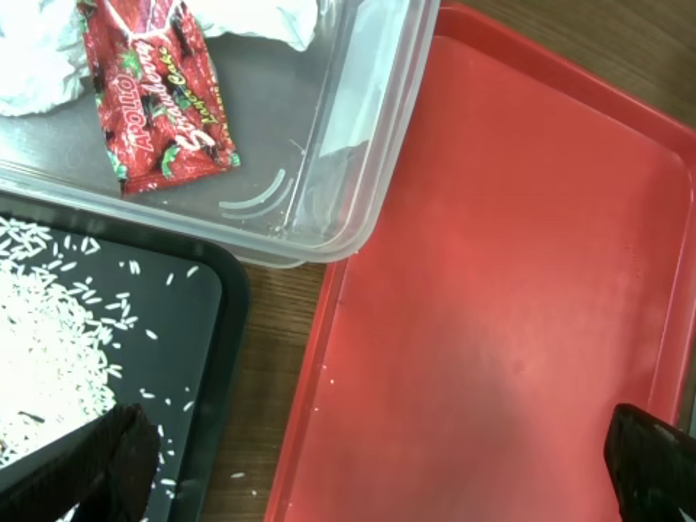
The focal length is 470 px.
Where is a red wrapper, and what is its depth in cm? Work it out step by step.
Position in the image: (155, 94)
Edges: (97, 103), (214, 71)
Apparent size = √((214 − 97)² + (103 − 71)²) = 121 px
Actual size ≈ 5.3 cm
Distance from the camera = focal length × actual size / apparent size = 470 × 5.3 / 121 = 20.6 cm
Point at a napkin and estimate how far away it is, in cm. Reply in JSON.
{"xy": [5, 58], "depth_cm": 18.9}
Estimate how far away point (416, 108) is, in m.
0.283
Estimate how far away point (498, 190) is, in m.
0.307
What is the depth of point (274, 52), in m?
0.247
